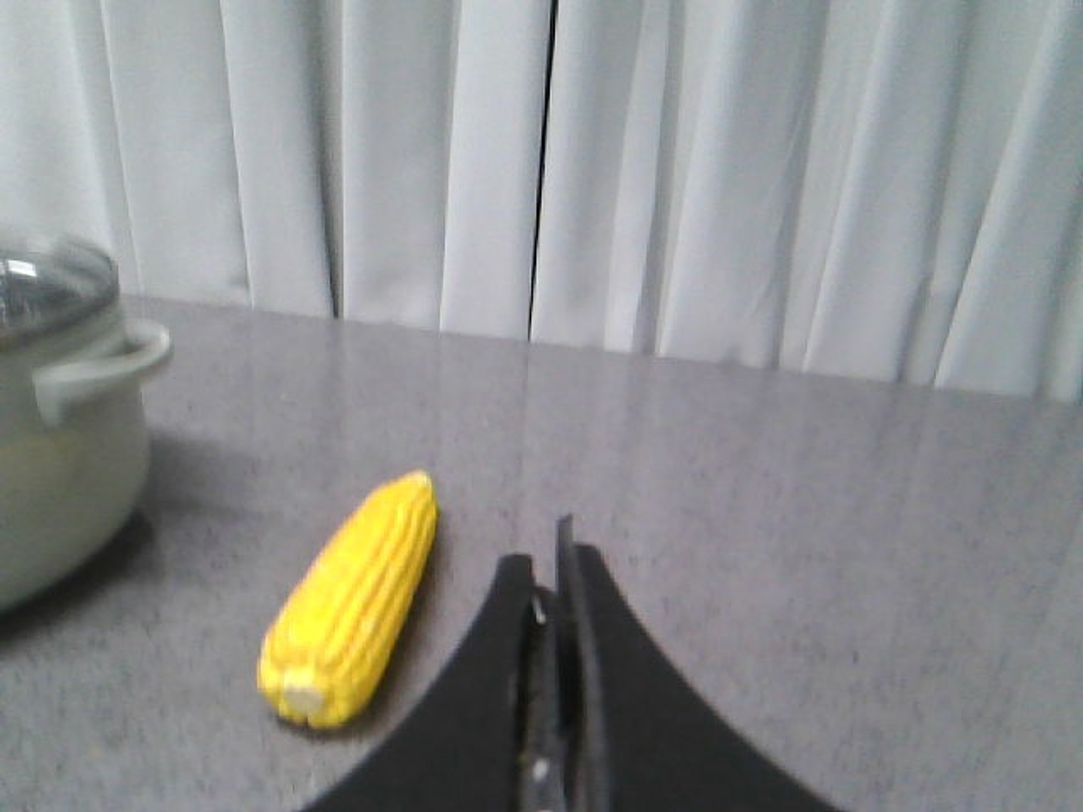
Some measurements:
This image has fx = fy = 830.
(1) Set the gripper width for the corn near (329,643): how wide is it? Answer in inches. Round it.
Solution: 2in
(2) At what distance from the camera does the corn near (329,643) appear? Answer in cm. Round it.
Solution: 34cm
